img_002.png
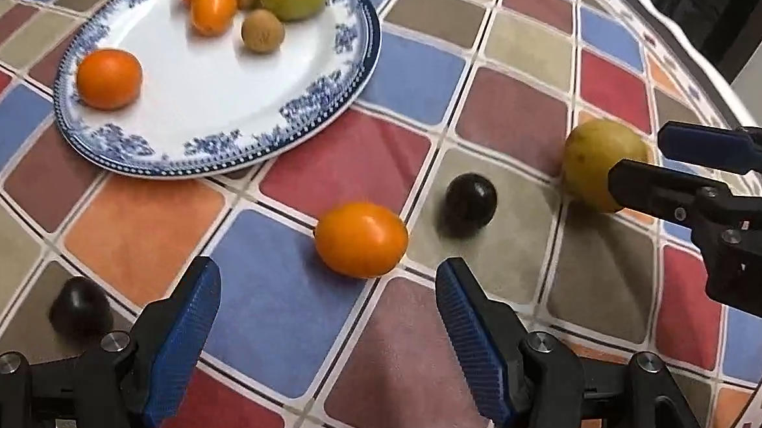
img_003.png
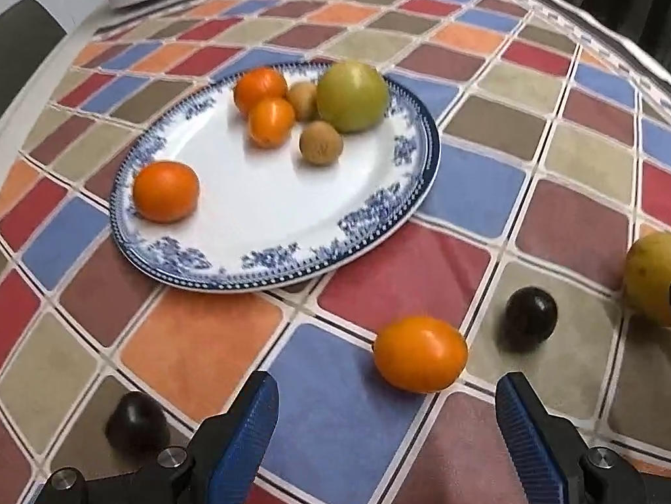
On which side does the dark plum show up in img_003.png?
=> left
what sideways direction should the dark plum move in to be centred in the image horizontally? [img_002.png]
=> right
